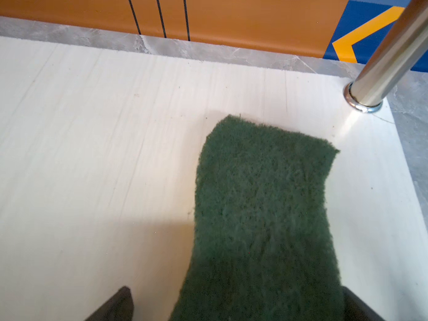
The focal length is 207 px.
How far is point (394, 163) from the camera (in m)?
0.142
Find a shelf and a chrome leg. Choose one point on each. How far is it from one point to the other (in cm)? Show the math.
Shelf: pixel (57, 144), depth ≈ 13.1 cm
Chrome leg: pixel (394, 57), depth ≈ 13.0 cm
Offset across the image ≈ 21.8 cm
Depth offset = 13.1 − 13.0 = 0.1 cm
Straight-line distance = √(offset across the image² + depth offset²) = √(21.8² + 0.1²) = 21.8 cm
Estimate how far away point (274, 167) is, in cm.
10.8
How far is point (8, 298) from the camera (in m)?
0.097
